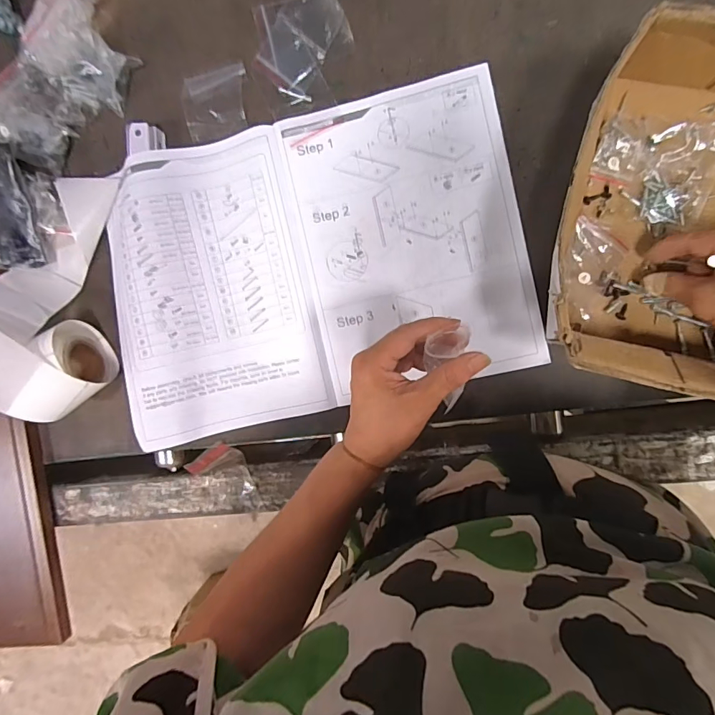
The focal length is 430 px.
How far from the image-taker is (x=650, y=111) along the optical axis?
35.4cm

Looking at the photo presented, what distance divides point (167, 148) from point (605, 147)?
41.7cm

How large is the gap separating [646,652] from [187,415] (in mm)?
409

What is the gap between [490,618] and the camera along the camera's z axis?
0.184m

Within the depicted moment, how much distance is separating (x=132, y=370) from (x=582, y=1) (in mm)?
549

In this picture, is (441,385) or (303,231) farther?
(303,231)

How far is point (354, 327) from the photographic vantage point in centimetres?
42.4

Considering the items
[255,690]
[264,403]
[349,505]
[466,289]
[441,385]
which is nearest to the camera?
[255,690]

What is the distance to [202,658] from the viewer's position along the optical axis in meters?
0.252

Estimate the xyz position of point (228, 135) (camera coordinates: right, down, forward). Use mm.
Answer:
(-128, -223, 433)

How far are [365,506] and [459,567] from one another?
225mm

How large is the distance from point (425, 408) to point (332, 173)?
253 millimetres

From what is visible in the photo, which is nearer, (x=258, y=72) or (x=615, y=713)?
(x=615, y=713)

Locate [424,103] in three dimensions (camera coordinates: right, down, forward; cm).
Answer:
(6.4, -24.1, 39.6)

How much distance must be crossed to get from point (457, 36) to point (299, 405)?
0.383 m

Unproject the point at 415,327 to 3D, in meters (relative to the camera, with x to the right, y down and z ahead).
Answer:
(0.044, -0.023, 0.317)

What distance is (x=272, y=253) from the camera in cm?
42.9

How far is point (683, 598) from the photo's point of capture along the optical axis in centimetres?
19.0

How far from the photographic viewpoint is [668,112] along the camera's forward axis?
352 mm

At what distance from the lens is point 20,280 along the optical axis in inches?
18.13

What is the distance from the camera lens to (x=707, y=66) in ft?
1.067

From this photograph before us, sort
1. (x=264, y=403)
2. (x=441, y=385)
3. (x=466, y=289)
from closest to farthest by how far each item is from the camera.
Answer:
(x=441, y=385) < (x=466, y=289) < (x=264, y=403)

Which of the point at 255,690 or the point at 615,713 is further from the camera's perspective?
the point at 255,690
